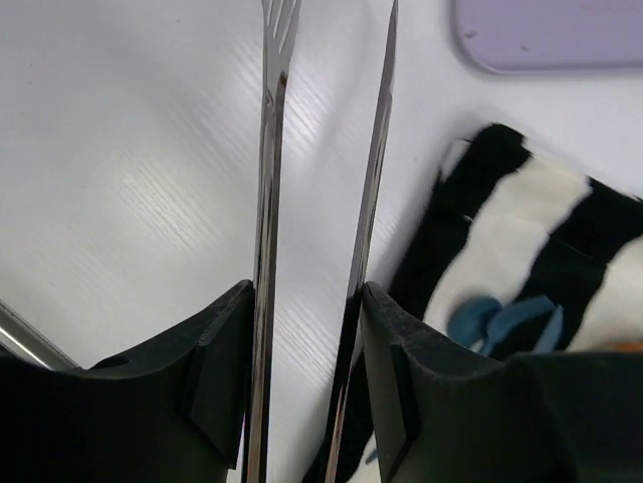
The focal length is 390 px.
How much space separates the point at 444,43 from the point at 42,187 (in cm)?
26.6

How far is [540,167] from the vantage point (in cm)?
24.7

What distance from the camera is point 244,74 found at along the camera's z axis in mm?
239

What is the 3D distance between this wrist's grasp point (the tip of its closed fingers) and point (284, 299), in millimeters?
126

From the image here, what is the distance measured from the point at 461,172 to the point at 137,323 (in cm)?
23.5

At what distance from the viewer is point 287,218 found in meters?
0.261

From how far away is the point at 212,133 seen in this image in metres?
0.244

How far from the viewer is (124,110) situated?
23.5 cm

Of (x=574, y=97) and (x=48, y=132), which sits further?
(x=574, y=97)

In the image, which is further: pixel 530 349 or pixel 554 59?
pixel 530 349

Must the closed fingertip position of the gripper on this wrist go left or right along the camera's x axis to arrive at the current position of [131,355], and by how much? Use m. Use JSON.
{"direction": "left", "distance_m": 0.034}

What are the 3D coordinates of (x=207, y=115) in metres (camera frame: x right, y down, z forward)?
(-0.072, -0.081, 0.241)

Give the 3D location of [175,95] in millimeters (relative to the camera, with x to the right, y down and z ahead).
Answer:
(-90, -92, 237)

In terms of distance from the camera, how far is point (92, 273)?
25.4cm

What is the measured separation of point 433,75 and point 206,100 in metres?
0.144

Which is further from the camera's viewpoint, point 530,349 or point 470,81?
point 530,349

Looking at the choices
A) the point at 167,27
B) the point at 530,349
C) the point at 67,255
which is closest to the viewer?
the point at 167,27

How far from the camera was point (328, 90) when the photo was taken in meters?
0.246

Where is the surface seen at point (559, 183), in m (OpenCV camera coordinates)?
(0.152, -0.041, 0.253)

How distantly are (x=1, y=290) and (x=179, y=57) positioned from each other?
0.609 ft

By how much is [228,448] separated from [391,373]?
5.3cm

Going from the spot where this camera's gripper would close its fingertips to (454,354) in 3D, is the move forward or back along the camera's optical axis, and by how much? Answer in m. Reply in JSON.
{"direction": "back", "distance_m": 0.071}

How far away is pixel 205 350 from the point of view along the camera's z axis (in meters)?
0.088

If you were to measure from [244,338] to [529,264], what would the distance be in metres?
0.225

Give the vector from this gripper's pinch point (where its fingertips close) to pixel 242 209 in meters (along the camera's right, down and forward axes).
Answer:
(-0.047, -0.041, 0.107)

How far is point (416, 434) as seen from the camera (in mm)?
65

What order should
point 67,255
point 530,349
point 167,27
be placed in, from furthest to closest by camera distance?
point 530,349 → point 67,255 → point 167,27
